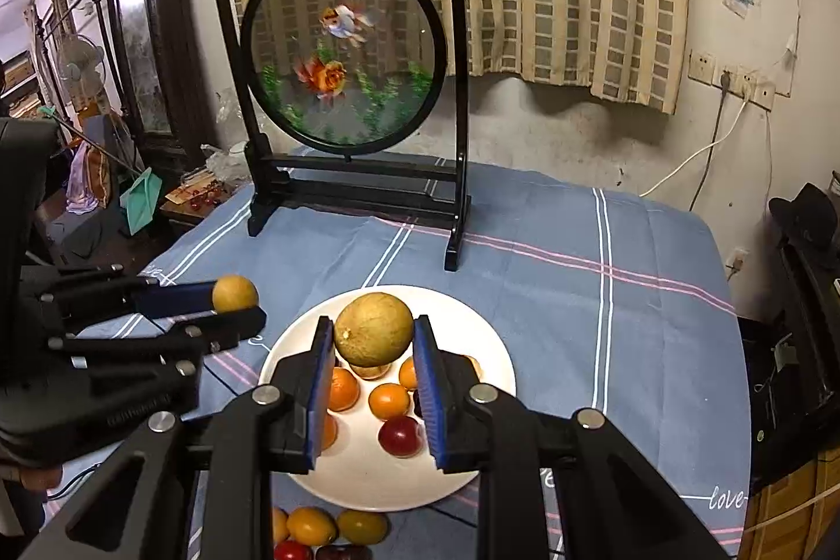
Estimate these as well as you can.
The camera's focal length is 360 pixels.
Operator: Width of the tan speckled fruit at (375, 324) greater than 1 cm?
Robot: Yes.
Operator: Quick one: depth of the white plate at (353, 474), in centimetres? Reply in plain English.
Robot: Seen from the camera, the white plate at (353, 474) lies at a depth of 27.6 cm.
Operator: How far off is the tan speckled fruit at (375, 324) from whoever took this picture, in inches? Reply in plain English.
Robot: The camera sees the tan speckled fruit at (375, 324) at a depth of 4.3 in.
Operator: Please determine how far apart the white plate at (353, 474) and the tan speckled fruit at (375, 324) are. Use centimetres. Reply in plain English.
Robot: distance from the white plate at (353, 474) to the tan speckled fruit at (375, 324) is roughly 25.5 cm
